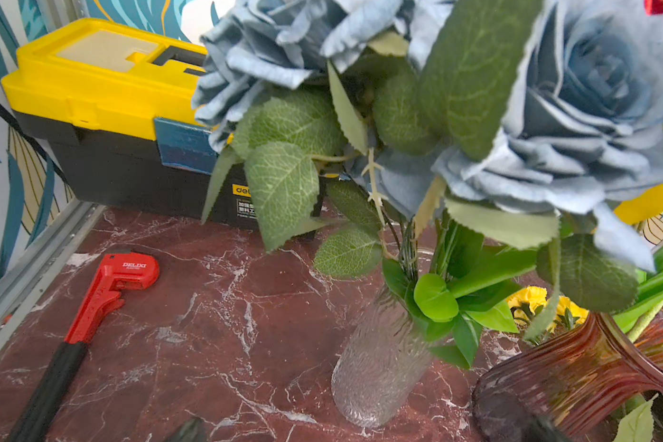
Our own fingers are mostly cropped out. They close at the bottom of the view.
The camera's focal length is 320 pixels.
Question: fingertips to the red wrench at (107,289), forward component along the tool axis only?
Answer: 9.3 in.

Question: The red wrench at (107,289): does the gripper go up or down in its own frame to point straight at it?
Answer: Down.

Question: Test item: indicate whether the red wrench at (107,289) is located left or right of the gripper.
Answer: Left.

